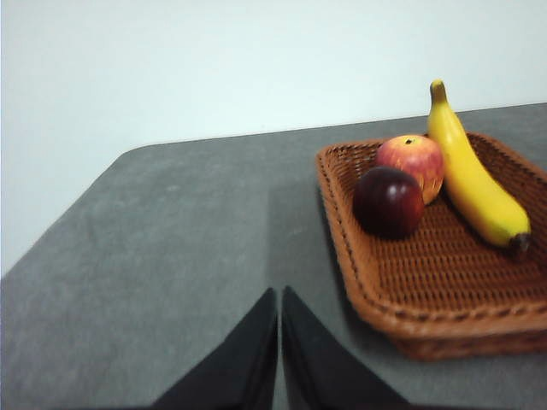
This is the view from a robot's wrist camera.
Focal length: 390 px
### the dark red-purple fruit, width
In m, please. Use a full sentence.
The dark red-purple fruit is approximately 0.061 m in width.

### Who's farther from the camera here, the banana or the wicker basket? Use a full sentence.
Between the banana and the wicker basket, the more distant from the lens is the banana.

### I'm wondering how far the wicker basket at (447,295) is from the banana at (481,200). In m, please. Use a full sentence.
The banana at (481,200) and the wicker basket at (447,295) sit about 0.100 m from each other.

